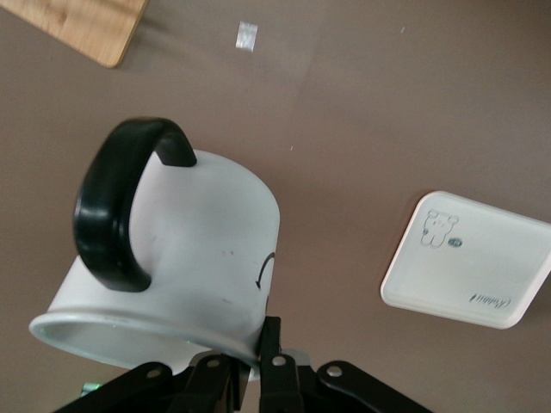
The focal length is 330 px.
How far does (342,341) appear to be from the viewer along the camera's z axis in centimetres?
62.5

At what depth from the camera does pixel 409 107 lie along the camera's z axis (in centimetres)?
49.5

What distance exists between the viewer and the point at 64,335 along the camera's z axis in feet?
0.488

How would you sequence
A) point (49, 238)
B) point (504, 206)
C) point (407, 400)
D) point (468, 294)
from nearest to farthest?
point (407, 400) → point (49, 238) → point (504, 206) → point (468, 294)

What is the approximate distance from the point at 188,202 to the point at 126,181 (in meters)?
0.045

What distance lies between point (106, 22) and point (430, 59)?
17.26 inches

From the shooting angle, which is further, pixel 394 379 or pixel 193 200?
pixel 394 379

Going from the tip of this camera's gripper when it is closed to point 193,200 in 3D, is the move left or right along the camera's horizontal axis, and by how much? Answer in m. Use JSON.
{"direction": "left", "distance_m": 0.025}

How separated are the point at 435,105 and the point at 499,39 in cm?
12.4

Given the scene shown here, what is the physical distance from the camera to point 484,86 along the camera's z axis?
19.58 inches

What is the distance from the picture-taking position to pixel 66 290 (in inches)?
4.68

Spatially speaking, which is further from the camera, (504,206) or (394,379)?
(394,379)

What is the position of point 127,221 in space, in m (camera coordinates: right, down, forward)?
(-0.043, 0.003, 0.095)

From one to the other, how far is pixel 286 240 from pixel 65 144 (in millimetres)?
349

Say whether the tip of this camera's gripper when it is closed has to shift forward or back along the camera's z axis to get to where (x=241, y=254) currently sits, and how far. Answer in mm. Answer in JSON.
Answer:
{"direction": "back", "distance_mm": 21}

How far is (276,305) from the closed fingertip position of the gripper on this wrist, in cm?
43.1

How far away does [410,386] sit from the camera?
26.96 inches

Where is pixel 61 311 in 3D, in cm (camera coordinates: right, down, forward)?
(-7.4, 3.5, 11.2)

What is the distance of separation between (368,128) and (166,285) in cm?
44.3

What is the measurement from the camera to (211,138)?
47.8 centimetres

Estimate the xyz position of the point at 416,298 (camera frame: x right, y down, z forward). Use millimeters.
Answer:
(253, 161, 608)

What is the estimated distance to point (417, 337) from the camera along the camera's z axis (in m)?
0.642

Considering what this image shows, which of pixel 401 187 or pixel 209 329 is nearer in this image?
pixel 209 329

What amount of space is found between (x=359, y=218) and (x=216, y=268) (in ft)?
1.450

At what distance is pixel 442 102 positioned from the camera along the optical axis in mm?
498

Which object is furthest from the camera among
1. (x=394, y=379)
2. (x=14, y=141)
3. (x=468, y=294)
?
(x=394, y=379)

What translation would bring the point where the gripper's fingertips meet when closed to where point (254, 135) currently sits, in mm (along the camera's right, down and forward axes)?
(-24, -171, 319)
